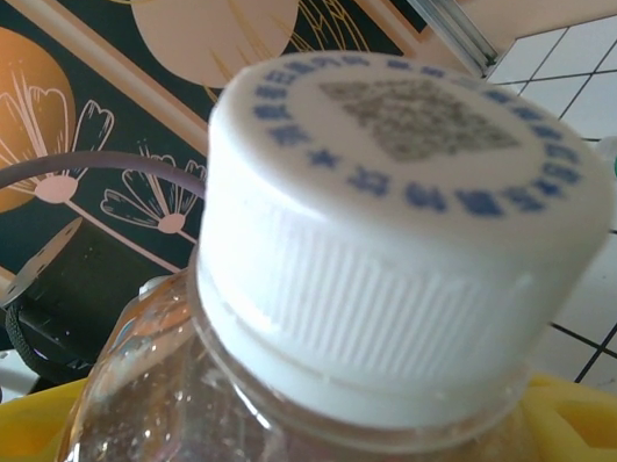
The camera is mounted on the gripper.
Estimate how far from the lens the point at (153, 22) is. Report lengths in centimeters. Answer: Around 65 centimeters.
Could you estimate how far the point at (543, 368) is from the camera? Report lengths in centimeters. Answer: The depth is 39 centimeters.
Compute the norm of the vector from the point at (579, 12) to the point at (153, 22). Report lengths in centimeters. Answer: About 59 centimeters.
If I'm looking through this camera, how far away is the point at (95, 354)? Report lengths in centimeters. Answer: I'd say 21 centimeters.
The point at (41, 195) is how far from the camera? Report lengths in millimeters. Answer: 642 millimeters or so.
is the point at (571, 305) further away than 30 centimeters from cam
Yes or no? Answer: Yes.
